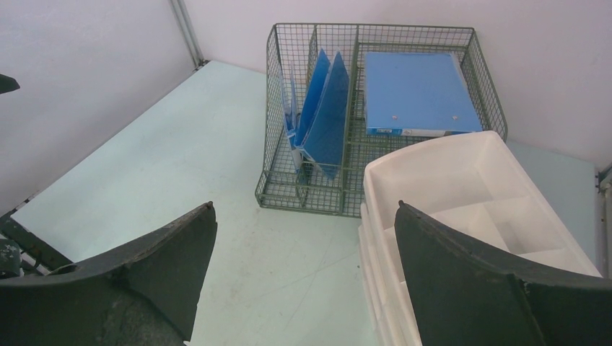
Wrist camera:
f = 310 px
> Give me the depth of the spot at pixel [21, 50]. Answer in a sentence.
From where the picture was taken, the spot at pixel [21, 50] is about 0.671 m away.
> Where along the depth axis is the spot at pixel [473, 298], counting from the camera? Answer in a sentence.
The camera sees the spot at pixel [473, 298] at a depth of 0.079 m.
> Tell me the distance from the viewpoint to the spot at pixel [101, 321]. Tell me briefly.
The spot at pixel [101, 321] sits 0.065 m from the camera.
> What's the depth to the spot at pixel [376, 164]? Answer in a sentence.
Along the camera's viewing axis, the spot at pixel [376, 164] is 0.408 m out.
> Find out if the spot at pixel [149, 55] is farther than 2 m from the camera
No
> Work out which of the spot at pixel [224, 184] and the spot at pixel [486, 274] is closer to the camera. Answer in a sentence.
Between the spot at pixel [224, 184] and the spot at pixel [486, 274], the lens is nearest to the spot at pixel [486, 274].
